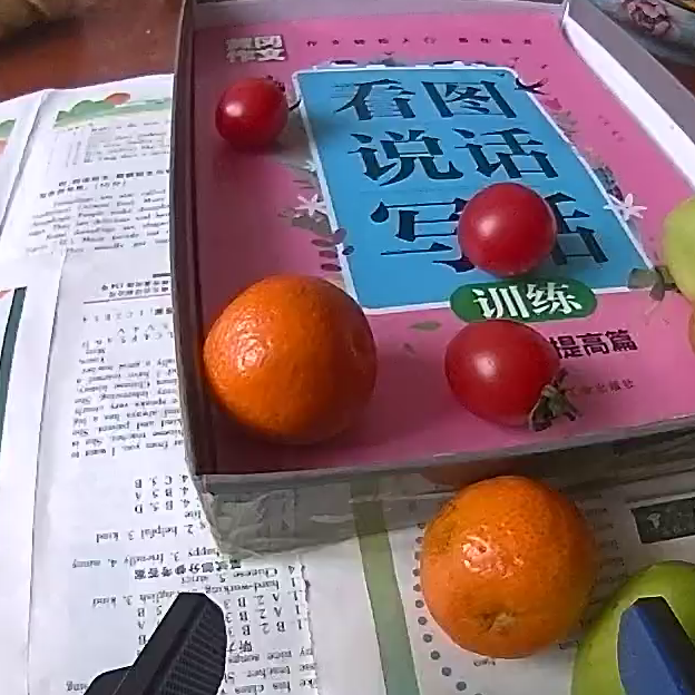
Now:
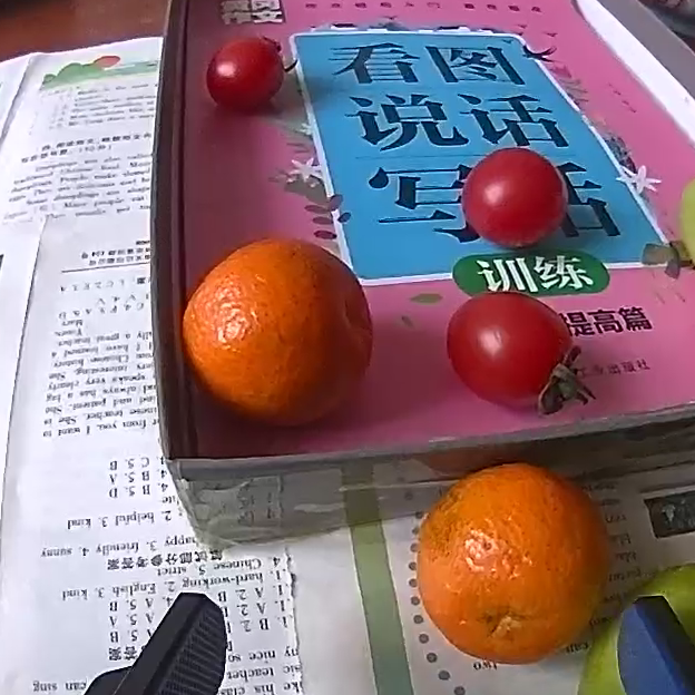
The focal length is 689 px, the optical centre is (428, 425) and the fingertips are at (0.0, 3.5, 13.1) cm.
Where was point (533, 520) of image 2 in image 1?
[524, 525]
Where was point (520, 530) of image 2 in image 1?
[512, 535]
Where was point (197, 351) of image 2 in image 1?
[218, 378]
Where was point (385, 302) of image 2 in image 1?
[388, 330]
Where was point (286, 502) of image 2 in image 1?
[300, 514]
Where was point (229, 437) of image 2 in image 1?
[247, 455]
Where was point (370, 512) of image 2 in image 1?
[377, 523]
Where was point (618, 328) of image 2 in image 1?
[605, 349]
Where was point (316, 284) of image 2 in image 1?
[326, 316]
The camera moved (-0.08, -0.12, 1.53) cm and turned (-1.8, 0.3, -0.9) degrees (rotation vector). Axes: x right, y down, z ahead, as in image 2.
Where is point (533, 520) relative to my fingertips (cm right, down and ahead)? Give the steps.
In image 1: (524, 525)
Lens distortion: small
Without the rotation = (524, 525) rotated by (1.8, -0.3, 0.9) degrees = (519, 504)
Shift in y = 504 − 520 = -16 px
Pixels from centre = 504 − 425 = 79 px
Depth = (focal length × move down − pixels from centre × move ahead) ÷ shift = (689 × (-0.12) − 79 × 1.53) ÷ (-16) = (-82.68 − 120.87) ÷ (-16) = -203.55 ÷ (-16) = 12.7 cm
Right of the camera = (x − centre x) × depth ÷ focal length = (533 − 428) × 12.7 ÷ 689 = 1.9 cm
Down from the camera = (y − centre y) × depth ÷ focal length = (520 − 425) × 12.7 ÷ 689 = 1.8 cm
From the fingertips = (right, down, depth) − fingertips = (1.9, 1.8, 12.7) − (0.0, 3.5, 13.1) = (1.9, -1.7, -0.4) cm
Between the fingers? maybe
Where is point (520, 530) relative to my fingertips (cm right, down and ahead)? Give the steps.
In image 1: (512, 535)
Lens distortion: small
Without the rotation = (512, 535) rotated by (1.8, -0.3, 0.9) degrees = (506, 514)
Shift in y = 514 − 530 = -16 px
Pixels from centre = 514 − 425 = 89 px
Depth = (focal length × move down − pixels from centre × move ahead) ÷ shift = (689 × (-0.12) − 89 × 1.53) ÷ (-16) = (-82.68 − 136.17) ÷ (-16) = -218.85 ÷ (-16) = 13.7 cm
Right of the camera = (x − centre x) × depth ÷ focal length = (520 − 428) × 13.7 ÷ 689 = 1.8 cm
Down from the camera = (y − centre y) × depth ÷ focal length = (530 − 425) × 13.7 ÷ 689 = 2.1 cm
From the fingertips = (right, down, depth) − fingertips = (1.8, 2.1, 13.7) − (0.0, 3.5, 13.1) = (1.8, -1.4, 0.6) cm
Between the fingers? maybe
